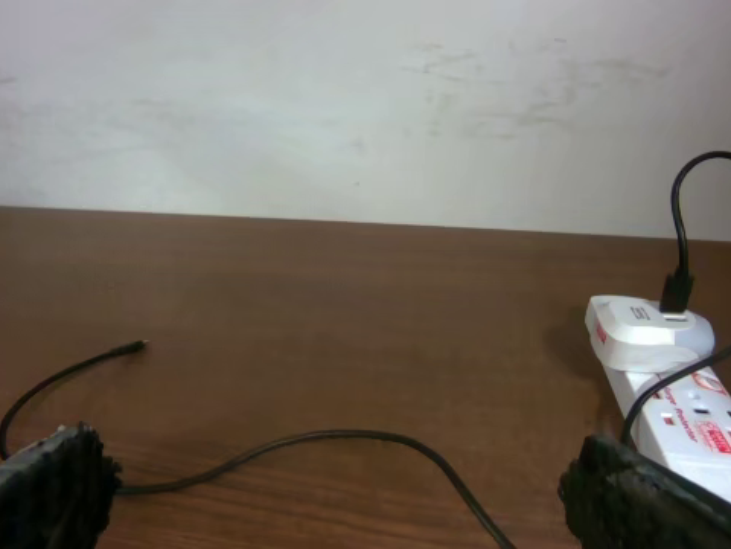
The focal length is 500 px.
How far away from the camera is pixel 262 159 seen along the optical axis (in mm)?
613

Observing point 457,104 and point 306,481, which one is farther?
point 457,104

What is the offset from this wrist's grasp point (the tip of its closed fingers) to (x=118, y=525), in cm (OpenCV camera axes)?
(-13.2, 10.4, 17.1)

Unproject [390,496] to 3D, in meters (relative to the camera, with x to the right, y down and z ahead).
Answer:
(0.014, 0.128, 0.286)

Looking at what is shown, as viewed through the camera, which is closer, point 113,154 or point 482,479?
point 482,479

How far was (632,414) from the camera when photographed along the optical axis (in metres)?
0.322

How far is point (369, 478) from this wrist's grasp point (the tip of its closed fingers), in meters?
0.219

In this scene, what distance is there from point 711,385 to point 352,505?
9.78 inches

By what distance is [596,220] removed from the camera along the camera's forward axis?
1.971 ft

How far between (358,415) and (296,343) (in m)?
0.097

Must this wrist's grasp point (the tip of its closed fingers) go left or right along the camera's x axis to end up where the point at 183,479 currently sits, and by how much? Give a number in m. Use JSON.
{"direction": "left", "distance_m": 0.105}

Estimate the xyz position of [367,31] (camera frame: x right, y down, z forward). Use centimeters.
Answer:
(0.2, -26.2, 53.1)

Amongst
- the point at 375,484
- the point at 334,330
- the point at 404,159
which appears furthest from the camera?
the point at 404,159

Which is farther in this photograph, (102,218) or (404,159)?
(102,218)

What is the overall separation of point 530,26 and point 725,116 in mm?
227

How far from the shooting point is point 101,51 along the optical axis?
0.573 m

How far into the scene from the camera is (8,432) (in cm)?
32.2

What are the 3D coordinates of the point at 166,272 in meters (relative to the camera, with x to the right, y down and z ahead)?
(-0.214, -0.002, 0.521)

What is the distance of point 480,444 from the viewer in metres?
0.320

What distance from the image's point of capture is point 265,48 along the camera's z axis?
21.70 inches

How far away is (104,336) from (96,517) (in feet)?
1.234

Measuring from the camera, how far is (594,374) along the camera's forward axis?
15.06 inches

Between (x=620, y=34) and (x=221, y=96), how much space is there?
43.8 centimetres

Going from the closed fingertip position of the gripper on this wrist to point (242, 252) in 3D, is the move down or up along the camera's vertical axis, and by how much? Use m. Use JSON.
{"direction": "up", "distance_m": 0.060}

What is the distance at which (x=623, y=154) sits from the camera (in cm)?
56.1

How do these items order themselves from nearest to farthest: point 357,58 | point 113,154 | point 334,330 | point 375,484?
point 375,484, point 334,330, point 357,58, point 113,154

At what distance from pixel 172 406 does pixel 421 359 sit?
190mm
